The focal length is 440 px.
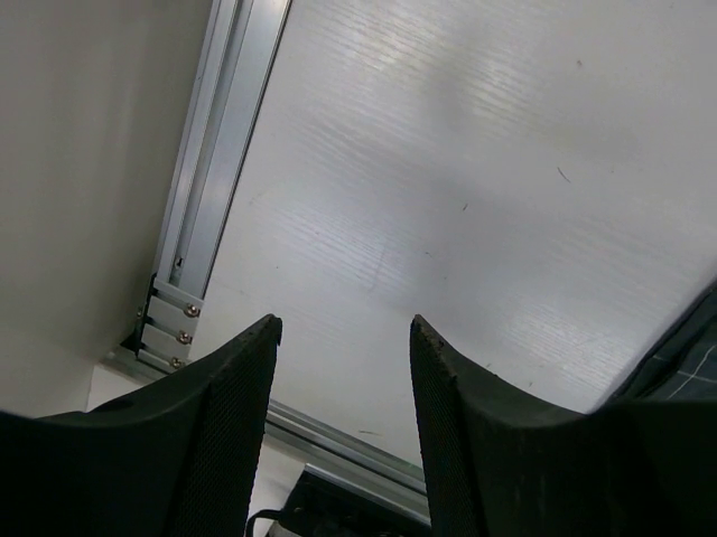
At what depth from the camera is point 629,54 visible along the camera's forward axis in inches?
8.46

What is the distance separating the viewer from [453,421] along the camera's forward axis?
75mm

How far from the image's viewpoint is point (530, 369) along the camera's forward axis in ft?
0.973

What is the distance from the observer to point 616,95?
223 millimetres

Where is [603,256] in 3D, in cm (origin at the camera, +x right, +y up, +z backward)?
(14.4, 0.9, -25.7)

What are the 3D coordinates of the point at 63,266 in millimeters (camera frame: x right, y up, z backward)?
(-176, 3, -259)

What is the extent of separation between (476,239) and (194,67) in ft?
0.672

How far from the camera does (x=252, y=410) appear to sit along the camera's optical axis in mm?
112

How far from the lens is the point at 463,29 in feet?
0.735

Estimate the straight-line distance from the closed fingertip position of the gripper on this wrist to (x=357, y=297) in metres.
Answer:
0.150

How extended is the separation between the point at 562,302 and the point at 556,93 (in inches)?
4.87

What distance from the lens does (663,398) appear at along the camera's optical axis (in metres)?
0.273

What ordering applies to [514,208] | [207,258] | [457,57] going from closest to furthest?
[457,57] < [514,208] < [207,258]

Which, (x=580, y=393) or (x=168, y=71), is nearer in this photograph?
(x=168, y=71)

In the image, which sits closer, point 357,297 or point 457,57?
point 457,57

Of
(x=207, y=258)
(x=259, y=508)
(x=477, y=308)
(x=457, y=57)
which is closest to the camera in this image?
(x=457, y=57)

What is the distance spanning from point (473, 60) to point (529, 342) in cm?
17.6

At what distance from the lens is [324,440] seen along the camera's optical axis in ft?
1.178

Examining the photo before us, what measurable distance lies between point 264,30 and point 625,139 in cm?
20.5

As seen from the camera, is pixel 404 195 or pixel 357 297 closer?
pixel 404 195

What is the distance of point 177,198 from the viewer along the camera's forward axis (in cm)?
31.6

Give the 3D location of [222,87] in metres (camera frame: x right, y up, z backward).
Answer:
(-0.084, 0.114, -0.269)

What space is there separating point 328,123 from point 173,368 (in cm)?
25.0

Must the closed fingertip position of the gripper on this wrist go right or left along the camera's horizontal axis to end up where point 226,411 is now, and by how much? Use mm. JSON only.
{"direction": "left", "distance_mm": 21}

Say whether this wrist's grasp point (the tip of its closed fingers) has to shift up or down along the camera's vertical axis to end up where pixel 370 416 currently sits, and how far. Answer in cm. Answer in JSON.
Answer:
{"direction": "down", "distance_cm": 9.5}

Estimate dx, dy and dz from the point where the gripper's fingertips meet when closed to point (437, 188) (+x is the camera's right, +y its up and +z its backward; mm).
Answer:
(53, 66, -110)

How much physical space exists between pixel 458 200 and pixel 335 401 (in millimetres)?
180
